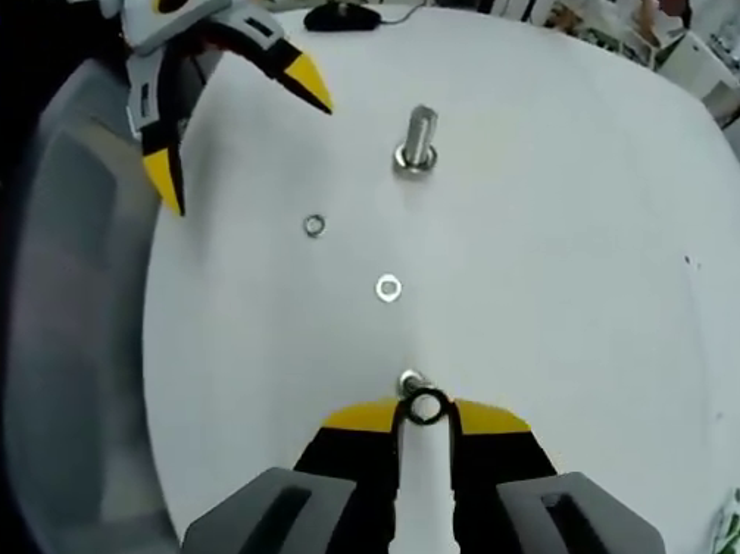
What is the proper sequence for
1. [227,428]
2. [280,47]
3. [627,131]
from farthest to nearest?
[627,131], [227,428], [280,47]

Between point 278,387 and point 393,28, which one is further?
point 393,28

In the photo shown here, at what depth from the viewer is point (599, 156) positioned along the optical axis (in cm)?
27.1

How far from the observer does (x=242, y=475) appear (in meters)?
0.18

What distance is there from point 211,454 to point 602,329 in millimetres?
333

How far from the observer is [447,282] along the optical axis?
8.85 inches

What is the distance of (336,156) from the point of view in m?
0.26

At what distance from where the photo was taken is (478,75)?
0.998ft

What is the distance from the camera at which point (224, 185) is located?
0.25 meters

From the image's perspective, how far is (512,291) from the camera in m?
0.22

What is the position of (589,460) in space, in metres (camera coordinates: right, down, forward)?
(0.173, 0.157, 0.176)

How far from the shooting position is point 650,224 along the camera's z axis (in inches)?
9.62

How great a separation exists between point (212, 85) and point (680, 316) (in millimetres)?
617

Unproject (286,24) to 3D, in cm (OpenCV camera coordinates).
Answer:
(-14.5, -37.9, 34.7)

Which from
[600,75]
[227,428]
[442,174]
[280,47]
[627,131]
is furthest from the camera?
[600,75]

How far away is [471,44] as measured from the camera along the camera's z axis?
1.081 feet

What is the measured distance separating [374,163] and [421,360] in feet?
0.55

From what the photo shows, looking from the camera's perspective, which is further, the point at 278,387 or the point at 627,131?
the point at 627,131

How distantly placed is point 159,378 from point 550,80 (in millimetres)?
558

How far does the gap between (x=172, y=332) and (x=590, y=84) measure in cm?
60.8

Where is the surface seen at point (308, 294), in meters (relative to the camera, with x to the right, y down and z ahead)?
(-0.045, 0.013, 0.222)

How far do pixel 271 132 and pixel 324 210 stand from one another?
110mm

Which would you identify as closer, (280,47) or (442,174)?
(280,47)
